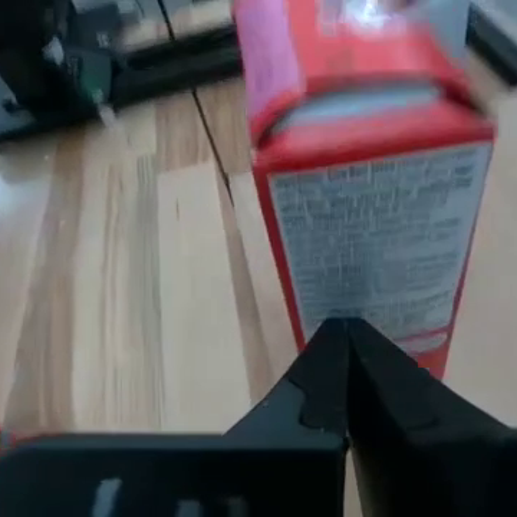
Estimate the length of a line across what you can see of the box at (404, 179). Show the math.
Real span ≈ 4.2 cm
Edge pixels: (259, 197), (486, 170)
Span in the image = sqrt((486 - 259)^2 + (197 - 170)^2) = 229 px
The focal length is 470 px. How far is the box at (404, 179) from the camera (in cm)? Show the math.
Distance from the camera = focal length * real span / span in the image = 470 * 4.2 / 229 = 8.6 cm
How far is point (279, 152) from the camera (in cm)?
8.2
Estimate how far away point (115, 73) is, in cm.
42.0
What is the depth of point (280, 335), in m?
0.24
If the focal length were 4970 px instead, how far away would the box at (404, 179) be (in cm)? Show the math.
Distance from the camera = focal length * real span / span in the image = 4970 * 4.2 / 229 = 91.2 cm
